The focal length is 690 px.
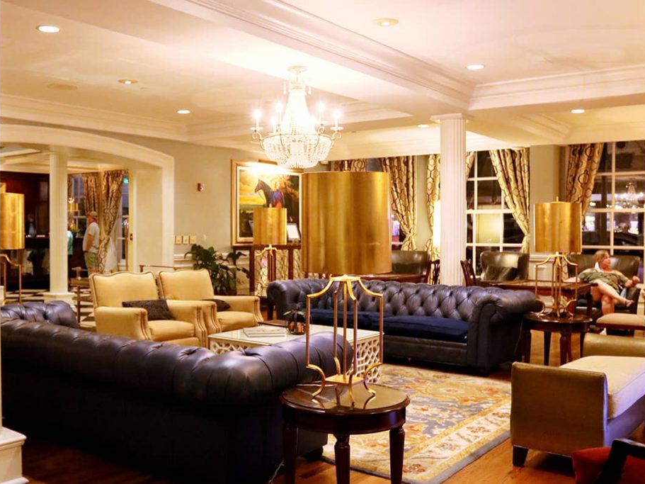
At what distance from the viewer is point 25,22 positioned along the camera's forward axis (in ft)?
17.4

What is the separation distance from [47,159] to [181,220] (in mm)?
4560

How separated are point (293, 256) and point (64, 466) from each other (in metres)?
8.34

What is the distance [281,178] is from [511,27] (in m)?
7.09

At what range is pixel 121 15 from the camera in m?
4.36

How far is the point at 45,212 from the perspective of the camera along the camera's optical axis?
639 inches

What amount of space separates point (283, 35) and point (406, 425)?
290cm

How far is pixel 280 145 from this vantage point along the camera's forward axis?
7.00 m

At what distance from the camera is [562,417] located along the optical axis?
12.4 feet

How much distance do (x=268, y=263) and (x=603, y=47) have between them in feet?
16.7

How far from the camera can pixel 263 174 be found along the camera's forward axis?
38.9 ft

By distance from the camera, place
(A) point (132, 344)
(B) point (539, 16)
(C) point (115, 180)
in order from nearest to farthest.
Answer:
1. (A) point (132, 344)
2. (B) point (539, 16)
3. (C) point (115, 180)

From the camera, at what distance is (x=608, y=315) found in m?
7.42

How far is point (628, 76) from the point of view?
267 inches

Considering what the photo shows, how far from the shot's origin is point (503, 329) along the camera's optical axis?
640 cm

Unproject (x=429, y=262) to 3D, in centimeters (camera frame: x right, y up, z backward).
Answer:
(176, -34, -1143)

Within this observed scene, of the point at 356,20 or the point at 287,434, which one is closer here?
the point at 287,434

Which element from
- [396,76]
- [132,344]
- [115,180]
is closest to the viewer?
[132,344]

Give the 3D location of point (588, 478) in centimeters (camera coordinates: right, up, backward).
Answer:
(98, -88, -257)

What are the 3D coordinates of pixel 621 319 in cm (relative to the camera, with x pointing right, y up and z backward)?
(310, -80, -719)

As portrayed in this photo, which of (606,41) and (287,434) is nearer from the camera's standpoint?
(287,434)

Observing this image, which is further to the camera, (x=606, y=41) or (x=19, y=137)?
(x=19, y=137)

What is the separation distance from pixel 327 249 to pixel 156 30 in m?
2.58
